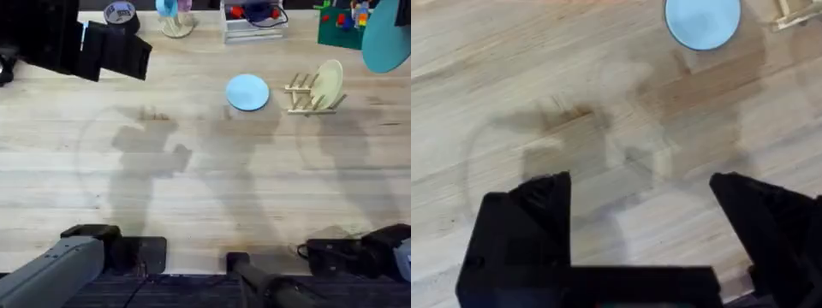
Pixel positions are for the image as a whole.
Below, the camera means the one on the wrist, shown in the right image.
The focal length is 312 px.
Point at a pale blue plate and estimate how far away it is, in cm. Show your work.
Position in the image: (702, 21)
Opposite edges: (666, 25), (738, 25)
Size in the image = 738 − 666 = 72 px
True size ≈ 11.1 cm
Depth = focal length × true size ÷ size in the image = 312 × 11.1 ÷ 72 = 48.1 cm
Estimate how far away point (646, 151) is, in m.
0.477
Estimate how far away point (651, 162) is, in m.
0.478
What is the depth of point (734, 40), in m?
0.480
